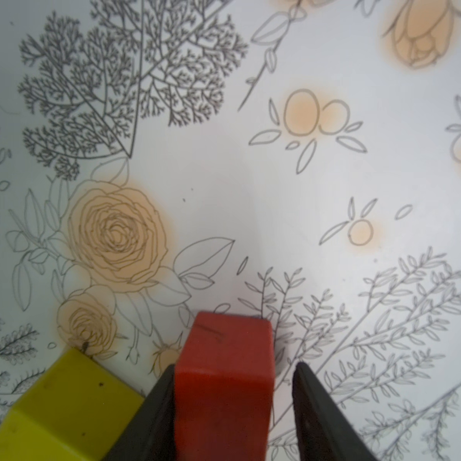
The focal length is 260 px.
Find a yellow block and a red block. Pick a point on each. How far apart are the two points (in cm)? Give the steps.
Yellow block: at (66, 421), depth: about 9.1 cm
Red block: at (225, 367), depth: about 7.7 cm
Difference across the image: about 6.2 cm
Depth difference = 9.1 - 7.7 = 1.4 cm
Total distance = sqrt(difference across the image^2 + depth difference^2) = sqrt(6.2^2 + 1.4^2) = 6.4 cm
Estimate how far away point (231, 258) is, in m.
0.10
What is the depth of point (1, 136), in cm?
9.4
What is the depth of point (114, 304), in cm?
10.6
